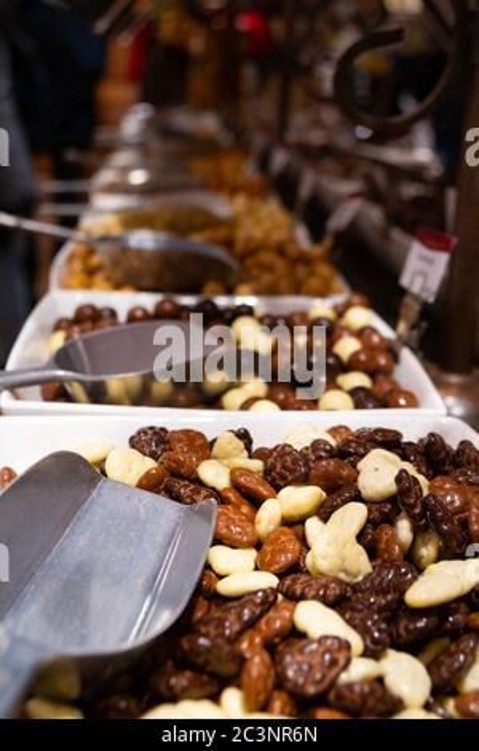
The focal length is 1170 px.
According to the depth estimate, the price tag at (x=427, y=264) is 1049 mm from the camera.
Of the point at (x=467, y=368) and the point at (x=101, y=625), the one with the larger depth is the point at (x=467, y=368).
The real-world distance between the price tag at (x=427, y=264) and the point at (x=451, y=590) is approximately 401 mm.
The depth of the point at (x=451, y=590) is 723 mm.
